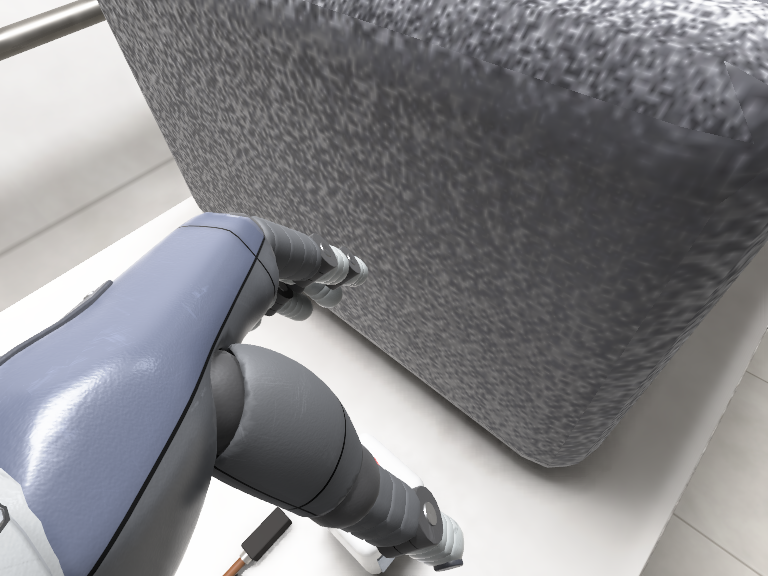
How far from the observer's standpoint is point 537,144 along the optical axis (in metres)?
0.27

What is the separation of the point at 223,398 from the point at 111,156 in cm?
176.6

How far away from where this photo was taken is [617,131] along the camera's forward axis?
0.769 ft

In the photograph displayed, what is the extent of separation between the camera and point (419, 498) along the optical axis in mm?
142

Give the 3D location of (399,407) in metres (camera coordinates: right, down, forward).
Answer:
(0.021, 0.162, 0.639)

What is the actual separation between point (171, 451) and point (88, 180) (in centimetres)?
178.1

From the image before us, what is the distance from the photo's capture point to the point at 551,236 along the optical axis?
30.1cm

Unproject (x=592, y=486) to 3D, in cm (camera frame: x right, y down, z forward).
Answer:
(24.9, 23.7, 56.1)

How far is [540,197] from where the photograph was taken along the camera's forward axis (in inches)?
11.31

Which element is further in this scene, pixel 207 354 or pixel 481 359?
pixel 481 359

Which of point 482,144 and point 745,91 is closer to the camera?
point 745,91

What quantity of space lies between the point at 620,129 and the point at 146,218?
1.84m

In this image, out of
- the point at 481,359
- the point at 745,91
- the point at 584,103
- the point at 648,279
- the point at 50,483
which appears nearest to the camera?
the point at 50,483

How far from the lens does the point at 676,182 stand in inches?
9.00

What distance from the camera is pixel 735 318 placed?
0.69 meters

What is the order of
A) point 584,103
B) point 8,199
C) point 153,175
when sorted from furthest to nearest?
point 153,175 → point 8,199 → point 584,103

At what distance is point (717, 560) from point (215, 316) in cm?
166.3

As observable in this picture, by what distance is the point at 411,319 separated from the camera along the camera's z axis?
0.52 metres

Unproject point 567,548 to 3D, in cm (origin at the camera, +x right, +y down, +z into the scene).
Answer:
(20.4, 29.0, 52.2)

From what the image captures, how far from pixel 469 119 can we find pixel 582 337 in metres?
0.17

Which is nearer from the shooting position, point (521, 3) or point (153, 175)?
point (521, 3)

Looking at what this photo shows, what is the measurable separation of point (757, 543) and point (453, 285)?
147.2cm

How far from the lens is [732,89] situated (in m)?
0.21
